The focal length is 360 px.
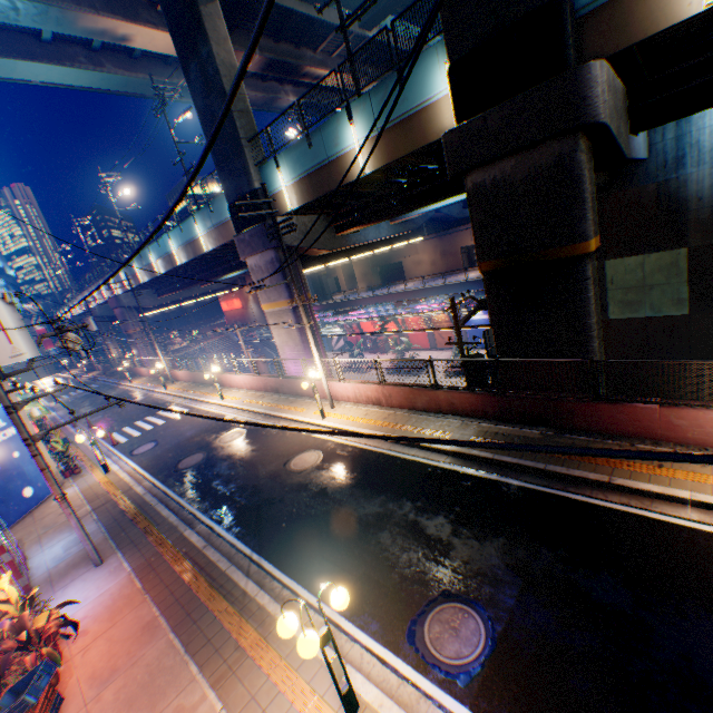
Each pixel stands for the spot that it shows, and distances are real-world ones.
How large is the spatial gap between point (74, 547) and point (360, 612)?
405 inches

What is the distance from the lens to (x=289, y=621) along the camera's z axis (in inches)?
186

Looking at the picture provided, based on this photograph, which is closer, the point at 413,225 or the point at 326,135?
the point at 326,135

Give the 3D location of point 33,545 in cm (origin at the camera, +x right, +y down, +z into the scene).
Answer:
(-1112, 651, 1230)

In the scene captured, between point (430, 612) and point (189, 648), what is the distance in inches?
190

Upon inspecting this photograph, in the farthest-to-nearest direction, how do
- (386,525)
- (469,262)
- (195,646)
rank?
(469,262), (386,525), (195,646)

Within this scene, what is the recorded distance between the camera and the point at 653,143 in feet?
49.2

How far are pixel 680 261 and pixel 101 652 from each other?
78.2 ft

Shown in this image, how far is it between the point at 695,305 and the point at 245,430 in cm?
2160

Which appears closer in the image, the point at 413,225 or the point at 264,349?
the point at 413,225

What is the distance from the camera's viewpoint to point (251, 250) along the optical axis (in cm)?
2006

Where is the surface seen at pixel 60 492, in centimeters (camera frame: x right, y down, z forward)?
(-802, 370, 966)

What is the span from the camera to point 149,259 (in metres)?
32.1

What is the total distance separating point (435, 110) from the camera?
11.8 meters

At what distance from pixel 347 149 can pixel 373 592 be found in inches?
596

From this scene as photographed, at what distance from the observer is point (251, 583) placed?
27.0ft

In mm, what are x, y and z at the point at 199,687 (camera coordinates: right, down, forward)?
(-2777, 5880, 6324)

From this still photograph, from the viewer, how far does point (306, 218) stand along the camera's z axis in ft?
64.4

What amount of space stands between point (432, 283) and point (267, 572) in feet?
145

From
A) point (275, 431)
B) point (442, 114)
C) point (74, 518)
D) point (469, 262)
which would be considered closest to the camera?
point (74, 518)

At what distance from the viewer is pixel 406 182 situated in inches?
658

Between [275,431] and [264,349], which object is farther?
[264,349]

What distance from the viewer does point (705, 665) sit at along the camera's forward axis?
5000 millimetres
